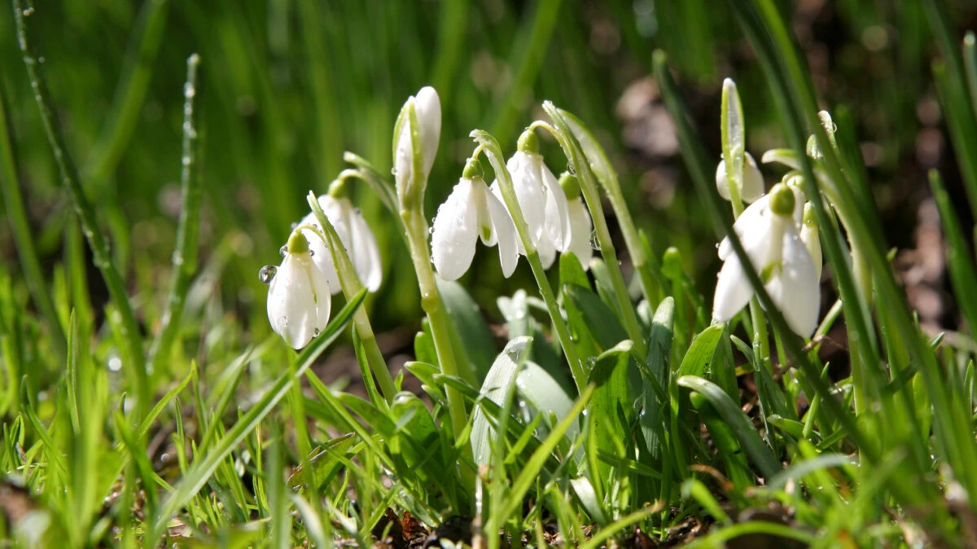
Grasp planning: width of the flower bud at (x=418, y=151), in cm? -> I'd say 0.7 cm.
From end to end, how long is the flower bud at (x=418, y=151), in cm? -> Around 2.1 cm, longest side.
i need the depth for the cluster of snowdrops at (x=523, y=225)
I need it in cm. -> About 19.7 cm from the camera.
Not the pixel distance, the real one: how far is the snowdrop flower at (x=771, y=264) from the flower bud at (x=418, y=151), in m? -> I get 0.061 m.
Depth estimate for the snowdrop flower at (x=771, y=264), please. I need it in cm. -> I'd say 17.8 cm.
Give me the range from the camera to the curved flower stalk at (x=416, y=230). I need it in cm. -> It's roughly 20.3 cm from the lens.
